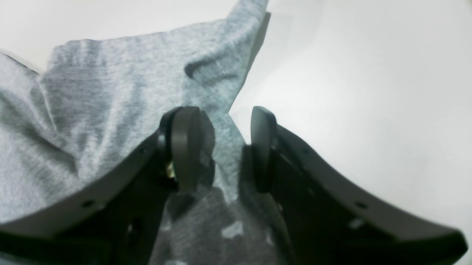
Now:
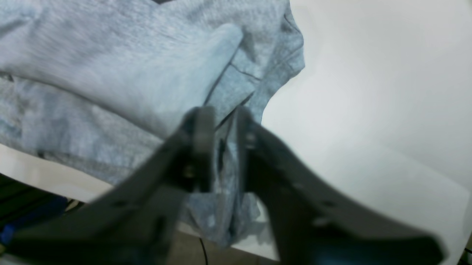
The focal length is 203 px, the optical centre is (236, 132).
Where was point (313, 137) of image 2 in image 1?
out of view
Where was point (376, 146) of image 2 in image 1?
out of view
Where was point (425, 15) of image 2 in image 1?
out of view
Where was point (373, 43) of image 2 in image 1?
out of view
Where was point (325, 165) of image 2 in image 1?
out of view
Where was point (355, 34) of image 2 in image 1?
out of view
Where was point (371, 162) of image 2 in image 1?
out of view
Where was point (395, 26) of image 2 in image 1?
out of view
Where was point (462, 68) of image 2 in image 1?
out of view
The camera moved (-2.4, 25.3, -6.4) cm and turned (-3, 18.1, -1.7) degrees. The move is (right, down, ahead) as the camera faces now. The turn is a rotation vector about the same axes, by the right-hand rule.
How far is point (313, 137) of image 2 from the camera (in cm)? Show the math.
Same point in image 1: out of view, so can't triangulate
Depth by eye ≈ 21.3 cm
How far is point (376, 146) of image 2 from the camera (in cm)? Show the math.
Same point in image 1: out of view, so can't triangulate
Depth by eye ≈ 21.8 cm
